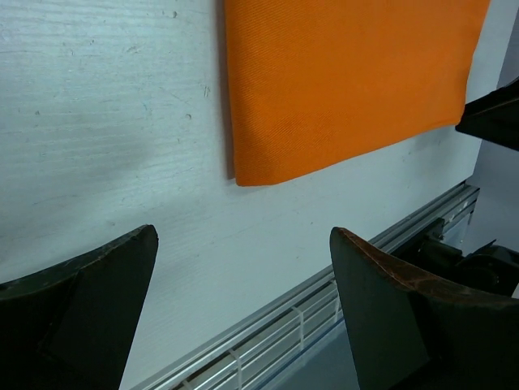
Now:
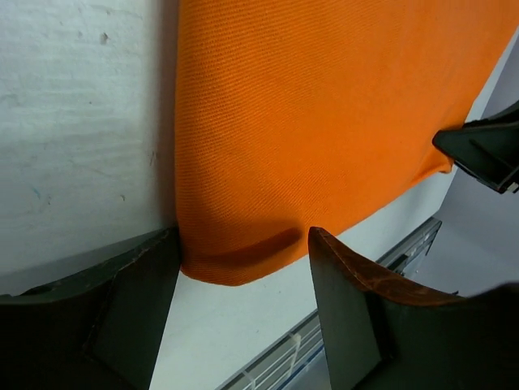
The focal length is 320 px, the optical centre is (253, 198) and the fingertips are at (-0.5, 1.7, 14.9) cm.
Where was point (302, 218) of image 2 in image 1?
[311, 141]
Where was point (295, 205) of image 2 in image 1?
[306, 131]
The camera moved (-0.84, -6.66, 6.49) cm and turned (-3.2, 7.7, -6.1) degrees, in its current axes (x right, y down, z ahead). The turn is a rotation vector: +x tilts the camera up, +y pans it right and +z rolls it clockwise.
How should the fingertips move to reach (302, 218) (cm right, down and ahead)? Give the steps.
In image 1: (311, 141)
Lens distortion: small
Corrected for the turn = (311, 141) rotated by (3.2, -7.7, 6.1) degrees = (274, 128)
Shift in y = 128 − 218 = -90 px
Pixels from centre = 128 − 198 = -70 px
Depth = (focal length × move down − pixels from centre × move ahead) ÷ shift = (320 × (-6.66) − (-70) × 6.49) ÷ (-90) = (-2131.2 − (-454.3)) ÷ (-90) = -1676.9 ÷ (-90) = 18.6 cm
Right of the camera = (x − centre x) × depth ÷ focal length = (302 − 253) × 18.6 ÷ 320 = 2.8 cm
Down from the camera = (y − centre y) × depth ÷ focal length = (218 − 198) × 18.6 ÷ 320 = 1.2 cm
From the fingertips = (right, down, depth) − fingertips = (2.8, 1.2, 18.6) − (-0.5, 1.7, 14.9) = (3.3, -0.5, 3.7) cm
Between the fingers? no
